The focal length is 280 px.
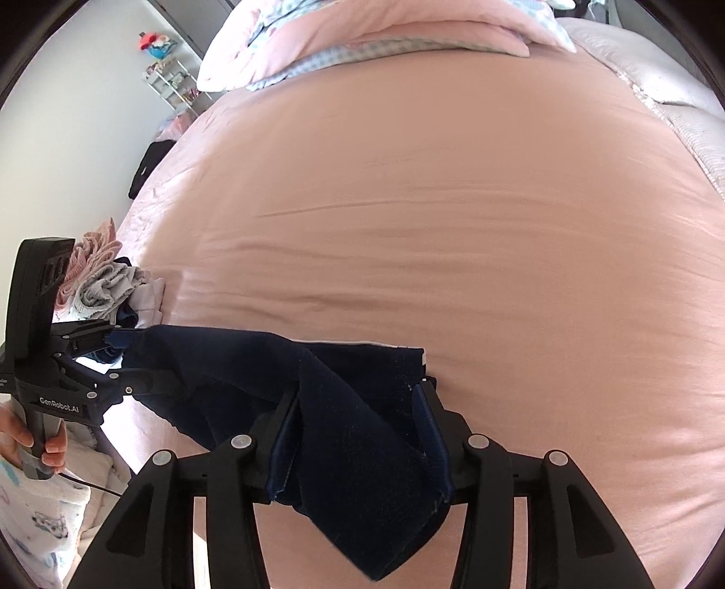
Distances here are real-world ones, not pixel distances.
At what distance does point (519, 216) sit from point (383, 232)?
0.365 ft

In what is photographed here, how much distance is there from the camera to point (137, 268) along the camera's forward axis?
270mm

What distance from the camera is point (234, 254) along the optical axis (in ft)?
0.947

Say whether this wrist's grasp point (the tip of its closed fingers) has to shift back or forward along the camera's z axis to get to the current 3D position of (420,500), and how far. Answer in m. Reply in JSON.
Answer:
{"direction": "back", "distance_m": 0.039}

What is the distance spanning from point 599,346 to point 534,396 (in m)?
0.056

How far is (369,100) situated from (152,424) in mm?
539

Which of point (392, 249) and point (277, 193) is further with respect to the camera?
point (277, 193)

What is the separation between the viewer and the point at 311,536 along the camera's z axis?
0.474 feet

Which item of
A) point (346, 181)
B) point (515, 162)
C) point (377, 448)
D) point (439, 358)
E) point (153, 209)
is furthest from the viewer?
point (153, 209)

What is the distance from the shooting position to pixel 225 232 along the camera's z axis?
32.0 cm

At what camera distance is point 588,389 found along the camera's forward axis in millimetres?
121

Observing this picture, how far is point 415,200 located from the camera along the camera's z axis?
223 mm

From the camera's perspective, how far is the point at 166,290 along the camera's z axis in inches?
13.05

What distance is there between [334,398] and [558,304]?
0.149 meters

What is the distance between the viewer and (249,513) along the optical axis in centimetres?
5.0

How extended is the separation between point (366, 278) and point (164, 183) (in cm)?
79.4

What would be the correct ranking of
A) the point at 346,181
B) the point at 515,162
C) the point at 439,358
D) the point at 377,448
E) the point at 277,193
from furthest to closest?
the point at 277,193
the point at 346,181
the point at 515,162
the point at 439,358
the point at 377,448

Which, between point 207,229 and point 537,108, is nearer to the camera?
point 537,108

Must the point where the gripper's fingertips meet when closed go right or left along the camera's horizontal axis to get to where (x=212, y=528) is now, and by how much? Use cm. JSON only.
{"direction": "left", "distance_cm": 3.3}

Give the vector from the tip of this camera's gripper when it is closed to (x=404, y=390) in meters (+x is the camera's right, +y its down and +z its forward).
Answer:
(0.022, 0.006, 0.019)

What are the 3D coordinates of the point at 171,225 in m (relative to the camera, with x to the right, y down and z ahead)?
(-0.369, -0.172, 0.427)

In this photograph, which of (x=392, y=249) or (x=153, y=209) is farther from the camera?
(x=153, y=209)

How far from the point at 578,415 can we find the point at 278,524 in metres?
0.213

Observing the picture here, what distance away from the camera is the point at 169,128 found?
1.383m

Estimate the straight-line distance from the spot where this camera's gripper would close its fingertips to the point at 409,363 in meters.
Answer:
0.037

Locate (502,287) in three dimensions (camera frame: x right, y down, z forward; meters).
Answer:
(0.092, -0.017, 0.167)

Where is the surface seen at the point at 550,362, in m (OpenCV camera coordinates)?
(0.112, 0.029, 0.138)
